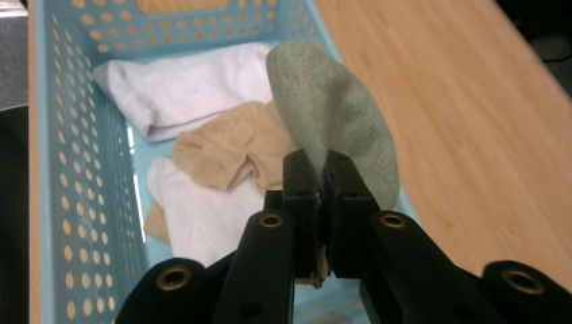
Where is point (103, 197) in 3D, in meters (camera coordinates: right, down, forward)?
(-0.140, 0.028, 0.225)

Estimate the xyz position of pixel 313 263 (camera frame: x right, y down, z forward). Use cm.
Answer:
(0.8, 2.8, 8.0)

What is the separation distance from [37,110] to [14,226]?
0.437ft

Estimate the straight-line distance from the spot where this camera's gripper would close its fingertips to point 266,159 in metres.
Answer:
0.152

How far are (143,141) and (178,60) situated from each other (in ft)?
0.303

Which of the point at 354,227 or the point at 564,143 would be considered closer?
the point at 354,227

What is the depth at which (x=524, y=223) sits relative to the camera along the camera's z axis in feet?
0.970

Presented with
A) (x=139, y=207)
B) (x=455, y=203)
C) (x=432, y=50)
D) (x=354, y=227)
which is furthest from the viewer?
(x=432, y=50)

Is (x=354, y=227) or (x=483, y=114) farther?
(x=483, y=114)

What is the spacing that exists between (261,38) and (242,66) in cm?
4.3

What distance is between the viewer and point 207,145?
25.9cm

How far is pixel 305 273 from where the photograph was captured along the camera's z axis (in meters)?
0.080

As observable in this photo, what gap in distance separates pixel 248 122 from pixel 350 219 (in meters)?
0.206

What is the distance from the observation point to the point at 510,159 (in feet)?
1.065

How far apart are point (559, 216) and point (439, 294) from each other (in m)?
0.367

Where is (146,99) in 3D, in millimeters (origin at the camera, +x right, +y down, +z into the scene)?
(-126, -57, 265)

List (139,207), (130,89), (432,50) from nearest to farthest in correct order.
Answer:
(139,207) < (130,89) < (432,50)

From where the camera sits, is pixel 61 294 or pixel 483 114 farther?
pixel 483 114

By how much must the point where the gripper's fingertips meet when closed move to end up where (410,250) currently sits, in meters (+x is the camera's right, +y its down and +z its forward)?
(0.017, 0.012, -0.051)

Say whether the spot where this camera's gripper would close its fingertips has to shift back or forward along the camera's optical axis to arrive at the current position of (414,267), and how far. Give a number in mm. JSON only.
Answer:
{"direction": "back", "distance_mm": 56}

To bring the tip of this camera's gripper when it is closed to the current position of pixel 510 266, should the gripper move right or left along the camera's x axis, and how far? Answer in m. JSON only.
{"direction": "right", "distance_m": 0.036}

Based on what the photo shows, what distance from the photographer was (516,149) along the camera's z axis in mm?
332

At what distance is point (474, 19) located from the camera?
1.358 ft

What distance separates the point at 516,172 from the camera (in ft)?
1.047

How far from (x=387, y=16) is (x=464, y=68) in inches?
4.67

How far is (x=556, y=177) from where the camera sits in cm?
32.5

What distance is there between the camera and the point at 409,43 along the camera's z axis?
14.65 inches
